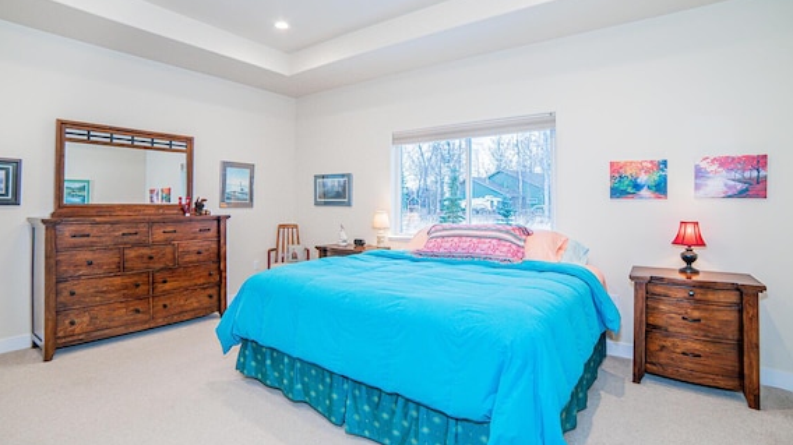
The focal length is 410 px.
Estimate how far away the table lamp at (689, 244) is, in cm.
280.3
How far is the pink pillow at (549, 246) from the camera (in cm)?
333.4
